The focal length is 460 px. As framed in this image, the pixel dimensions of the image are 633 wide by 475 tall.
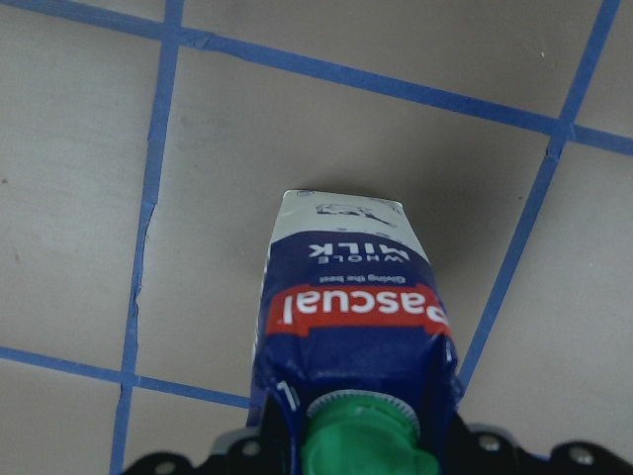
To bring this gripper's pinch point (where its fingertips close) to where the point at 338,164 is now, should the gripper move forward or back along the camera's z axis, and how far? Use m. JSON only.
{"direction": "forward", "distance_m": 0.124}

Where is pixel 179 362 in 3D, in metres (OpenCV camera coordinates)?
(-0.104, 0.093, 0.332)

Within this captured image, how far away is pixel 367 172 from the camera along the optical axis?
28.5cm

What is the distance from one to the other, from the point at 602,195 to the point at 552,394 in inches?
5.91

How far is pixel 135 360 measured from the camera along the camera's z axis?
1.091ft

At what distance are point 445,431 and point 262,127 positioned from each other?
0.207 m

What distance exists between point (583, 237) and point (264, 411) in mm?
253

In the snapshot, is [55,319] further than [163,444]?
No

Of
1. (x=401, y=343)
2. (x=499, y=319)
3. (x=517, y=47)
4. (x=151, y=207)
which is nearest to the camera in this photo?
(x=401, y=343)

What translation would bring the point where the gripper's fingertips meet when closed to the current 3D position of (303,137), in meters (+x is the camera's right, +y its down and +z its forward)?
(-0.023, -0.119, 0.119)

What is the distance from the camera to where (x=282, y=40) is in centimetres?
26.1

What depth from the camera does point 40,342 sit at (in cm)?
32.9

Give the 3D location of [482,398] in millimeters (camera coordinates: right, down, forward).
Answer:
(118, 121, 337)

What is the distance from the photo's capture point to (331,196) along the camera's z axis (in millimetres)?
268

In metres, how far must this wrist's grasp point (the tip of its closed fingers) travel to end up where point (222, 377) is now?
0.200

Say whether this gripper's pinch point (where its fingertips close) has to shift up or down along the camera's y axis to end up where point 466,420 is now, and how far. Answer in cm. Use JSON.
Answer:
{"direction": "down", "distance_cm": 8.0}

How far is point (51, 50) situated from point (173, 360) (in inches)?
8.48

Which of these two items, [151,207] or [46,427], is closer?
[151,207]

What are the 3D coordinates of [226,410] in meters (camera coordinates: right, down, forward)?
(-0.073, 0.132, 0.345)

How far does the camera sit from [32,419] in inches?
13.83

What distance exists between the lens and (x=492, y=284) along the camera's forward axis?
1.009ft

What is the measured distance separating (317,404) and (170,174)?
21.0cm

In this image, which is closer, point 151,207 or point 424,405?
point 424,405

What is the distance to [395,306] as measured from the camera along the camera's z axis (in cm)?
13.0

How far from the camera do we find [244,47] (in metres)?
0.263

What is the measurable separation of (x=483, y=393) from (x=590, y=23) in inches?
9.88

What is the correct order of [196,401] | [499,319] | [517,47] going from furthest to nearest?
1. [196,401]
2. [499,319]
3. [517,47]
